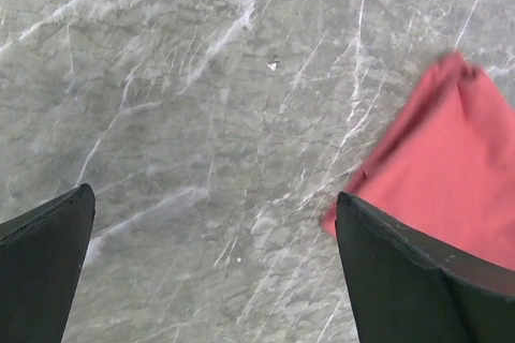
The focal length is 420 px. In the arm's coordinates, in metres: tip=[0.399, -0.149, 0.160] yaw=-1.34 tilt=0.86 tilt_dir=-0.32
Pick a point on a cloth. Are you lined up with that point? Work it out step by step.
Cloth: pixel (459, 168)
Spot straight below the gripper: (107, 141)
Error right in the image ≈ 0.367 m
Error up in the image ≈ -0.053 m
Image right, in the arm's axes = (cos(yaw), sin(yaw)) = (cos(-1.34), sin(-1.34)) = (0.229, -0.973)
Image up, in the arm's axes = (-sin(yaw), cos(yaw)) = (0.973, 0.229)
Move = error right * image right + error up * image up = 0.367 * (0.229, -0.973) + (-0.053) * (0.973, 0.229) = (0.032, -0.369) m
New position = tip + move = (0.399, -0.149) + (0.032, -0.369) = (0.431, -0.518) m
Length of the move = sqrt(0.032^2 + (-0.369)^2) = 0.370 m
Lined up (within 0.02 m)? 0.370 >= 0.02, so no
